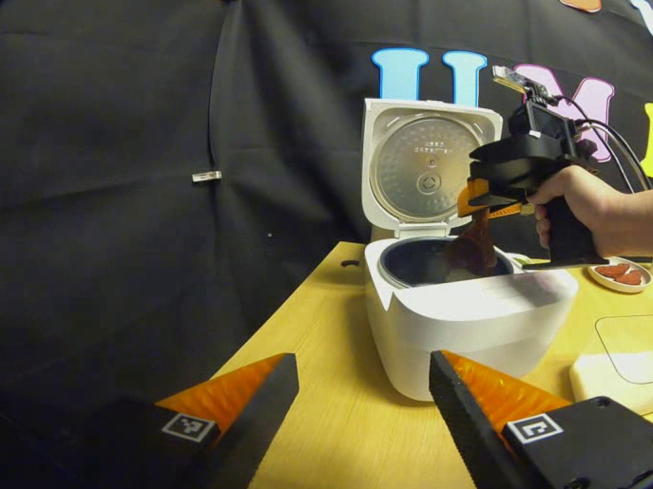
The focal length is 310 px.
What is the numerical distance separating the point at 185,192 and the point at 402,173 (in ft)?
2.076

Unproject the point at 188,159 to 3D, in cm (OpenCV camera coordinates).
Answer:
(-40.4, -26.5, 78.3)

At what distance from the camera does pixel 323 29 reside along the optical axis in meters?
0.697

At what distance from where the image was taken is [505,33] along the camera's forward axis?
546mm

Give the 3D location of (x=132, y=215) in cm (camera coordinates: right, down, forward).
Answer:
(-48.9, -7.0, 64.7)

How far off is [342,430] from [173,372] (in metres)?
0.747

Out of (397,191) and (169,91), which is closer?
(397,191)

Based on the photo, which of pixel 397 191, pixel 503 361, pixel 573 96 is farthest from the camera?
pixel 573 96

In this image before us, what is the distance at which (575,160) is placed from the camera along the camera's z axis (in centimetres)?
20.2

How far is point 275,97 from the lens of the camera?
816 millimetres

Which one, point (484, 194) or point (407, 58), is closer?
point (484, 194)

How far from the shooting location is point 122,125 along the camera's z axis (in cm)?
55.1

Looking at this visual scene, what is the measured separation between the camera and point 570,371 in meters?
0.296

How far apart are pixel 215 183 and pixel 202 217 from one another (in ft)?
0.422

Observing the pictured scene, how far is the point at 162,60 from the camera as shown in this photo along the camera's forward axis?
0.574 metres

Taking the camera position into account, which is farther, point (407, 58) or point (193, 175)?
point (193, 175)

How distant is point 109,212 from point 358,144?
2.313 ft

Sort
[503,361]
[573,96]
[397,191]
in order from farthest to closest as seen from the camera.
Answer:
[573,96] → [397,191] → [503,361]

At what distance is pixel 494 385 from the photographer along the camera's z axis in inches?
4.00

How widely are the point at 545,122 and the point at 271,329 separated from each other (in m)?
0.515

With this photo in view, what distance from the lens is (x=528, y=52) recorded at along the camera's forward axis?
0.547 metres

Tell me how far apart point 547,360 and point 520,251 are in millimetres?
545

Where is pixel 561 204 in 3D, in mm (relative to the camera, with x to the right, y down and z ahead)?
(218, -38, 220)
